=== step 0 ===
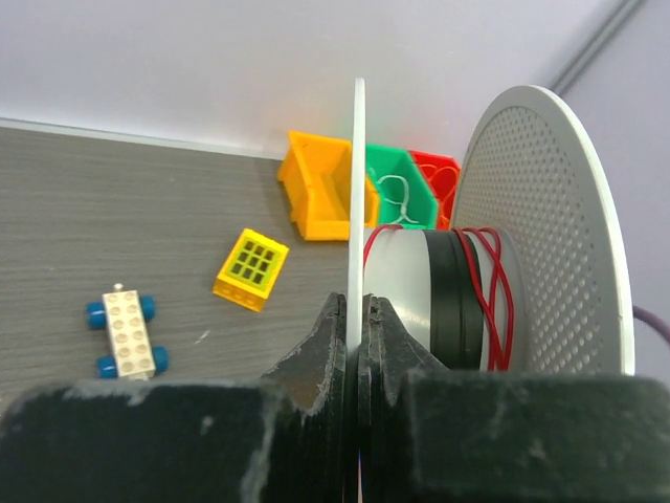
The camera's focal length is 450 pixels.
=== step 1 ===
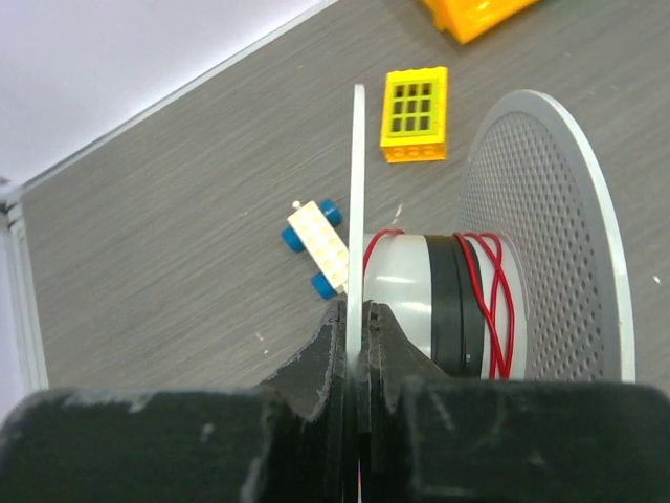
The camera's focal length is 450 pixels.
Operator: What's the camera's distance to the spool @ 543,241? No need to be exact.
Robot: The z-distance from the camera to the spool @ 543,241 is 14 centimeters.
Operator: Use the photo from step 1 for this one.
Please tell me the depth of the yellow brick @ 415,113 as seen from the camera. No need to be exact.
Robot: The camera sees the yellow brick @ 415,113 at a depth of 46 centimeters.
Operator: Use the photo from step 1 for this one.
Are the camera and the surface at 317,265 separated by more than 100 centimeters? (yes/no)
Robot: No
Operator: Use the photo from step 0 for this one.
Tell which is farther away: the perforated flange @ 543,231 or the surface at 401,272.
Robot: Of the perforated flange @ 543,231 and the surface at 401,272, the one sitting further away is the surface at 401,272.
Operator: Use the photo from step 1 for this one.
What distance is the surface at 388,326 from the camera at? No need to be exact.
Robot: The surface at 388,326 sits 11 centimeters from the camera.
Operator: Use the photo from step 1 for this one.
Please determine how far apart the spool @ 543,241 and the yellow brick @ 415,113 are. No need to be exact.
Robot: The distance of the spool @ 543,241 from the yellow brick @ 415,113 is about 35 centimeters.
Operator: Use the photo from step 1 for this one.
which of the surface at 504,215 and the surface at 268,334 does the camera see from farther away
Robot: Out of the surface at 504,215 and the surface at 268,334, the one further from the camera is the surface at 268,334.
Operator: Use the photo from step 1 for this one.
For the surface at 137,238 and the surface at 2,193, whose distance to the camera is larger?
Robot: Of the surface at 137,238 and the surface at 2,193, the one with the larger depth is the surface at 2,193.
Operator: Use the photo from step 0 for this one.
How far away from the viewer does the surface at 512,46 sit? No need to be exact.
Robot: Seen from the camera, the surface at 512,46 lies at a depth of 79 centimeters.
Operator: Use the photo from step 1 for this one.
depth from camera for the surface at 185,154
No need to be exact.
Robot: The surface at 185,154 appears at a camera distance of 59 centimeters.
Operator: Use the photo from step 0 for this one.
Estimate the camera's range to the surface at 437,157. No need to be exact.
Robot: From where the picture was taken, the surface at 437,157 is about 87 centimeters away.
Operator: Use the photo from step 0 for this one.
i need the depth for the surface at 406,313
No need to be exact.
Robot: The picture puts the surface at 406,313 at a depth of 16 centimeters.
